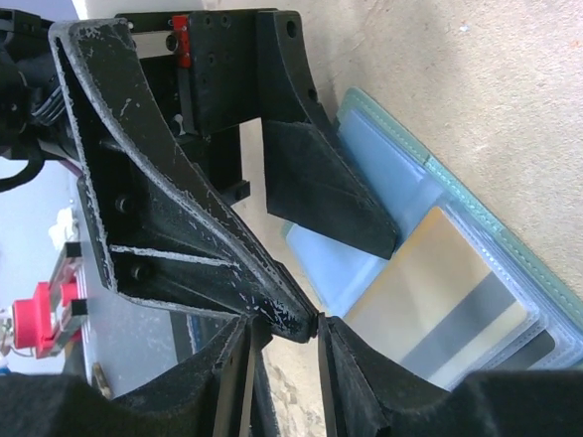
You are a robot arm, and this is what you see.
distant one of the point at [125, 155], the point at [6, 68]	The point at [6, 68]
distant one of the point at [312, 296], the point at [14, 128]	The point at [312, 296]
distant one of the point at [435, 91], the point at [73, 261]	The point at [73, 261]
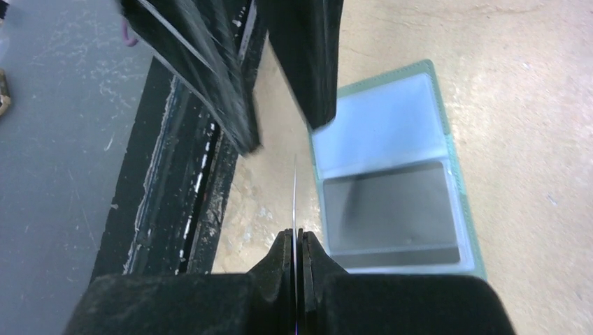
distant one of the point at [475, 38], the point at [225, 232]	The point at [225, 232]
distant one of the point at [517, 24], the point at [113, 248]	The point at [113, 248]
distant one of the point at [405, 46], the point at [39, 151]	The point at [39, 151]
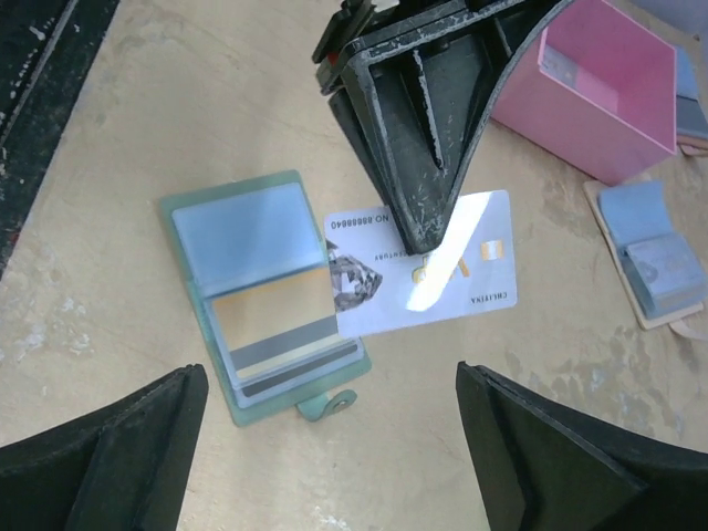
distant one of the point at [195, 403], the point at [347, 178]	The point at [347, 178]
distant one of the point at [417, 377], the point at [247, 489]	The point at [417, 377]
distant one of the point at [542, 410], the point at [187, 272]	The point at [187, 272]
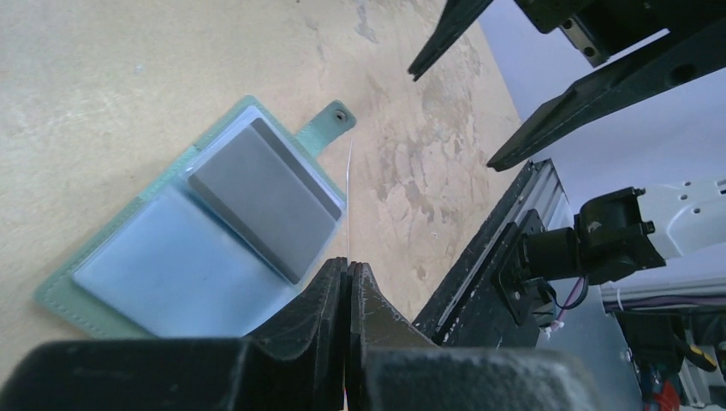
distant one of the point at [145, 128], the point at [555, 173]	The point at [555, 173]
distant one of the point at [18, 318], the point at [164, 226]	The point at [164, 226]
distant one of the point at [356, 192], the point at [138, 178]	The point at [356, 192]
